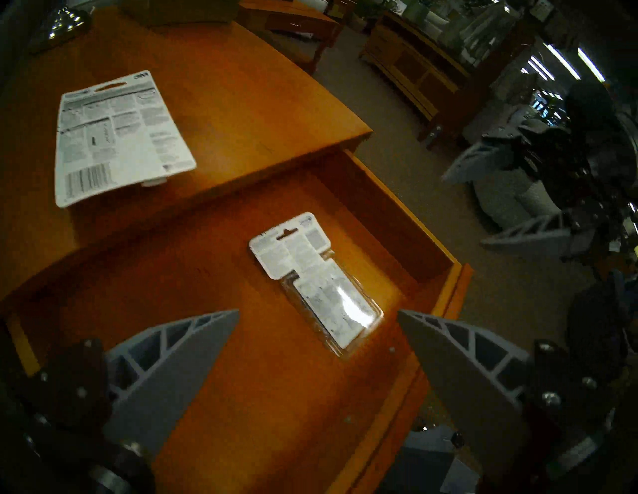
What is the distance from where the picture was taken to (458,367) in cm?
6.7

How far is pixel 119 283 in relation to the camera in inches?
8.72

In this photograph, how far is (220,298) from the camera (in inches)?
10.30

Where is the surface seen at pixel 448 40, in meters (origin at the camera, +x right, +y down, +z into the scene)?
(1.293, -2.061, 1.979)

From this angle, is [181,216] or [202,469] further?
[181,216]

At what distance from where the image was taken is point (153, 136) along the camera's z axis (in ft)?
0.564

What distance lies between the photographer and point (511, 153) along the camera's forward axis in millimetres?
210

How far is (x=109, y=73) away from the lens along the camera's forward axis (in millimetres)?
220

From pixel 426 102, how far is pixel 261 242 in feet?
9.002

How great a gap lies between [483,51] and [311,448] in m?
2.318

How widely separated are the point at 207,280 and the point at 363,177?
10.56 inches

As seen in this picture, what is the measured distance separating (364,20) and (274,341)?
16.343 ft

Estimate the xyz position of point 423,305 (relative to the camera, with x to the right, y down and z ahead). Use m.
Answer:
(0.141, 0.077, 0.316)

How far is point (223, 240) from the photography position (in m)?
0.297

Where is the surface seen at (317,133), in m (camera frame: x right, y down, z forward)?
(-0.001, -0.157, 0.321)

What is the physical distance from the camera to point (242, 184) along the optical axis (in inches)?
9.39

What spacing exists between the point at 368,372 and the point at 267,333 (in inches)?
5.07

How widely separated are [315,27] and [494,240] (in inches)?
80.41

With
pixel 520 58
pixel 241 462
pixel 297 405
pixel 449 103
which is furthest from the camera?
pixel 449 103

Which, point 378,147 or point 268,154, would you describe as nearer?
point 268,154

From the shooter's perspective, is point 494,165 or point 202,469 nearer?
point 202,469

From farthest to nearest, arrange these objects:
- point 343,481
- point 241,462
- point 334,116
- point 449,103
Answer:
1. point 449,103
2. point 334,116
3. point 241,462
4. point 343,481

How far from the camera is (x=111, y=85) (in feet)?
0.623
